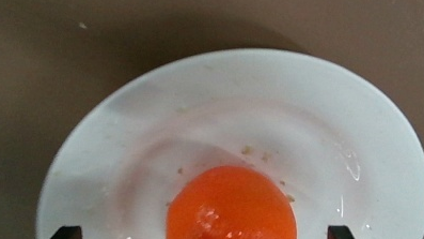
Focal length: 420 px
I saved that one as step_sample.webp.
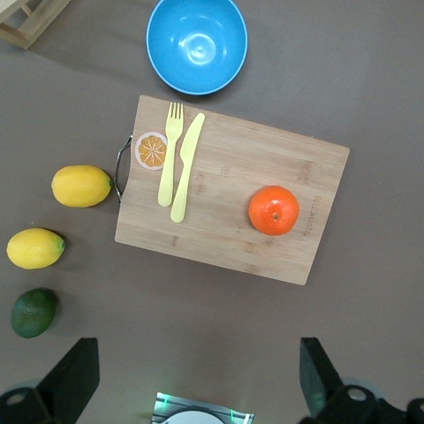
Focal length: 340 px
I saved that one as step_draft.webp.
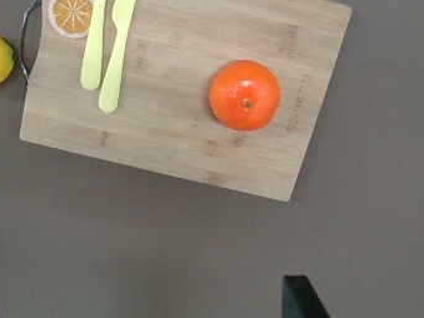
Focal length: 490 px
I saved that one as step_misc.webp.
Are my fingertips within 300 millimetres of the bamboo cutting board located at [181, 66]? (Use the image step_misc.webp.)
nope
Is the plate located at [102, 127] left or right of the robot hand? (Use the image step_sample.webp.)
left
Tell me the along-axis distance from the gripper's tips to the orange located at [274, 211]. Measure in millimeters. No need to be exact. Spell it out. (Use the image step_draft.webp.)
three hundred thirty-three millimetres
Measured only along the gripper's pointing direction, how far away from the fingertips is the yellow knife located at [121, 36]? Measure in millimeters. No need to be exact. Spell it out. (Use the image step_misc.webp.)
three hundred seventy-eight millimetres
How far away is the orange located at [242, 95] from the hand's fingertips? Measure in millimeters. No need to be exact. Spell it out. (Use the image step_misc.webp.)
three hundred forty-six millimetres
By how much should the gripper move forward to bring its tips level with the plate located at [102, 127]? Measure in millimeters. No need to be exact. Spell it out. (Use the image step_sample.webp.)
fifty millimetres
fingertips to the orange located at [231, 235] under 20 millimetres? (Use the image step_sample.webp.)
nope
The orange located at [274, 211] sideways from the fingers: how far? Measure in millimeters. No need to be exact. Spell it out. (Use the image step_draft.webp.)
eighty-five millimetres to the right
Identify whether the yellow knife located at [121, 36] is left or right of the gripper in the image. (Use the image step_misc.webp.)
left
